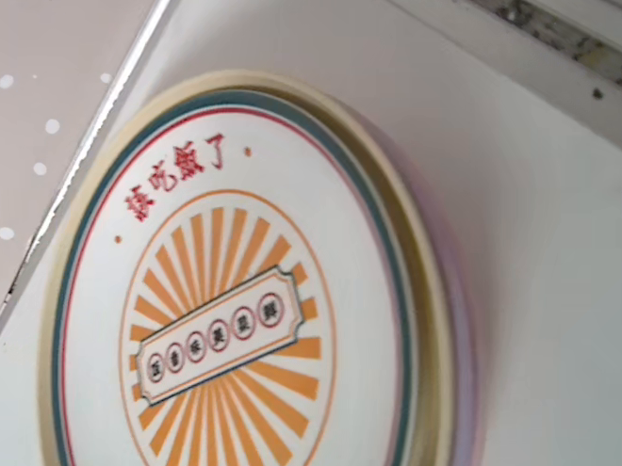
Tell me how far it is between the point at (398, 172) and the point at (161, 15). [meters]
0.224 meters
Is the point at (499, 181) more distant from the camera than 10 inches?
No
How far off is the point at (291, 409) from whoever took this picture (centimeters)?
21.3 centimeters
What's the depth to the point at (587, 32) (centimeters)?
23.1 centimeters
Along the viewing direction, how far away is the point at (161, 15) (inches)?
13.8 inches
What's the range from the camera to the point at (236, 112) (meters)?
0.230 meters
